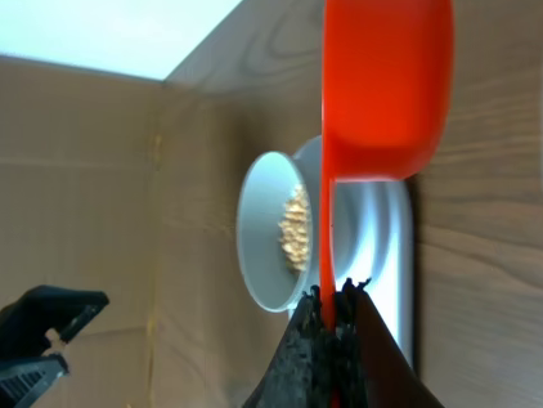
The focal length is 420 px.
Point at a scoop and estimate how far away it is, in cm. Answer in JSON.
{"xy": [387, 4], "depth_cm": 9.2}
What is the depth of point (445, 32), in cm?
9.5
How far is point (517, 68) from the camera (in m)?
0.248
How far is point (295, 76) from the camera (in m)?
0.478
